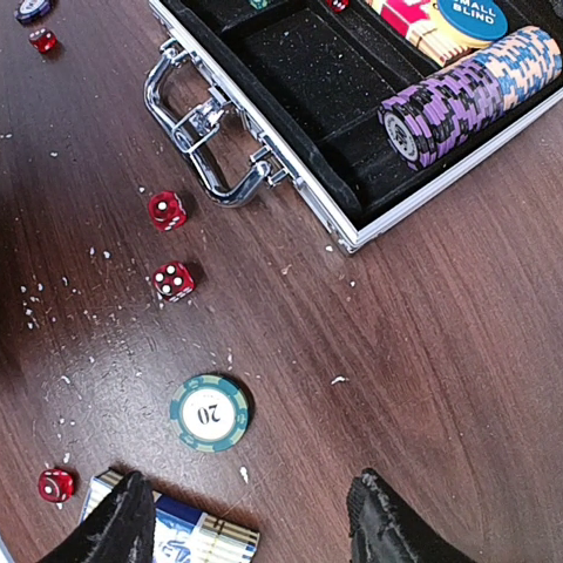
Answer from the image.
what sideways move puts the gripper in line with the red die located at <174, 282>? 0.036 m to the left or so.
Is the gripper currently to the right of the greenish round poker chip located at <208, 405>, so that it must move left? True or false? true
how far left right up down to get on the metal handle It needs 0.024 m to the left and 0.085 m up.
Compute the depth of the metal handle in camera coordinates. Roughly 0.200 m from the viewpoint.
In the direction the gripper is pointing, how far off is the greenish round poker chip located at <208, 405>? 0.086 m forward.
